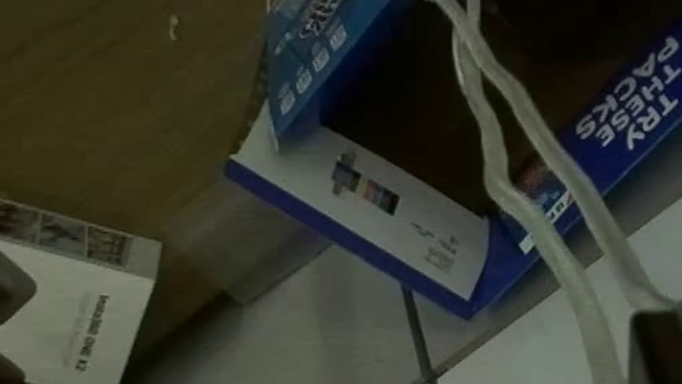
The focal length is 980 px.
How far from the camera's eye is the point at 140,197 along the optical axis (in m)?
0.764

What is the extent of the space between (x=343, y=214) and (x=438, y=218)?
0.214 feet

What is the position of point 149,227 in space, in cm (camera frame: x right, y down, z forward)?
(-14.1, 2.8, 77.6)

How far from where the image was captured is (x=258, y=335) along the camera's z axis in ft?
2.506

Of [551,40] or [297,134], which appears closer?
[297,134]

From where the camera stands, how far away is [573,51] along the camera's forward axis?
711 mm

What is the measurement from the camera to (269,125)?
1.759ft

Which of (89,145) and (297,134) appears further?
(89,145)

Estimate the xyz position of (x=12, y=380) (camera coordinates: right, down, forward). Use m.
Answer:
(-0.250, 0.148, 0.808)

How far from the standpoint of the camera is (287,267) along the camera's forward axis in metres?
0.801

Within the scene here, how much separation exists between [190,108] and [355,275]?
16.8 cm

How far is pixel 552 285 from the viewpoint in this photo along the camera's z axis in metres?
0.552

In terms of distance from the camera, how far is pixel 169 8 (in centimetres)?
70.0

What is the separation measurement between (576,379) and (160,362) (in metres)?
0.453

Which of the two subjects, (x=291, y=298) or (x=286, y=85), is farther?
(x=291, y=298)

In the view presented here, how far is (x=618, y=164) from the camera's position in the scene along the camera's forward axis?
1.695ft

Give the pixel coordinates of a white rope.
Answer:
[540,130]

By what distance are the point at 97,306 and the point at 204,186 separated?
0.115m
